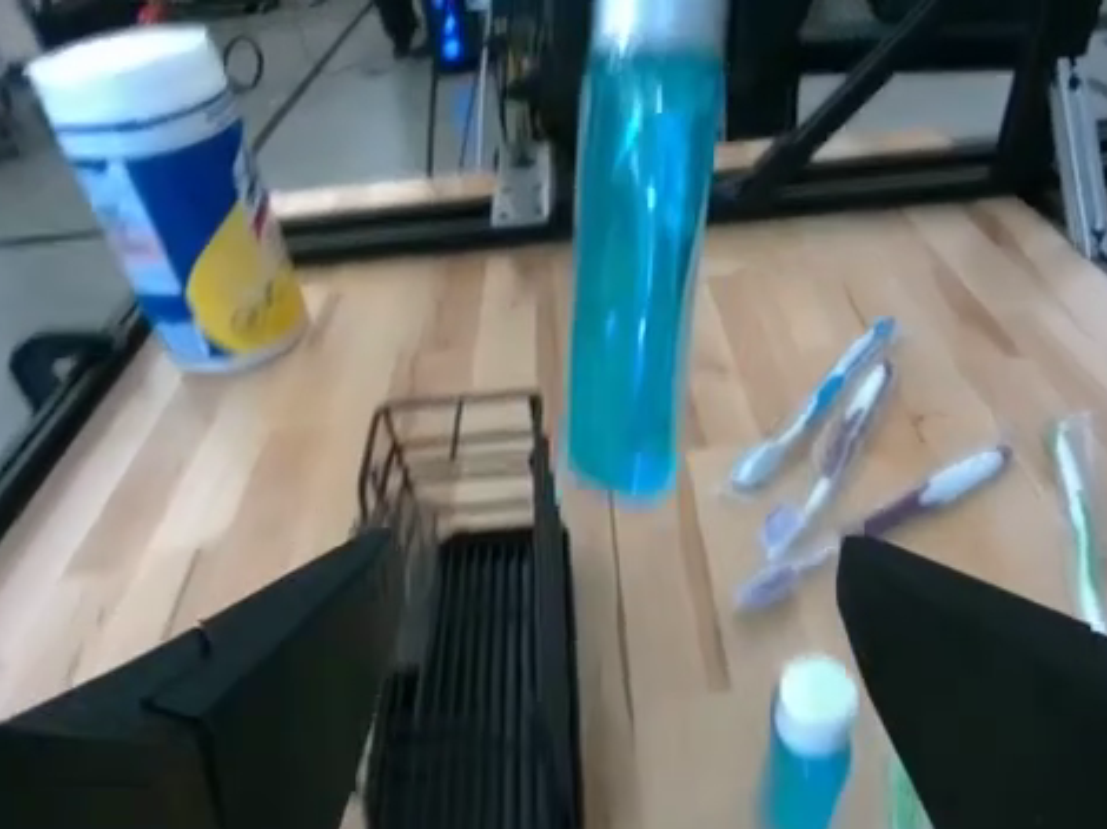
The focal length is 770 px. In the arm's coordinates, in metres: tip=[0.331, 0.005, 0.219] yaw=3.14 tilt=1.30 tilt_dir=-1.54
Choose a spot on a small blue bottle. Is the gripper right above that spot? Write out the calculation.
Small blue bottle: at (813, 714)
Spot straight below the gripper: below the image
Gap right in the image ≈ 0.057 m
Gap up in the image ≈ 0.062 m
Image right, in the arm's axes = (cos(yaw), sin(yaw)) = (cos(3.14), sin(3.14)) = (-1.000, 0.002)
Image up, in the arm's axes = (-sin(yaw), cos(yaw)) = (-0.002, -1.000)
Move = gap right × image right + gap up × image up = 0.057 × (-1.000, 0.002) + 0.062 × (-0.002, -1.000) = (-0.057, -0.062) m
Goal = tip + move = (0.331, 0.005) + (-0.057, -0.062) = (0.274, -0.057) m
Length of the move = √((-0.057)² + (-0.062)²) = 0.084 m
Lined up (within 0.02 m)? 0.084 ≥ 0.02, so no
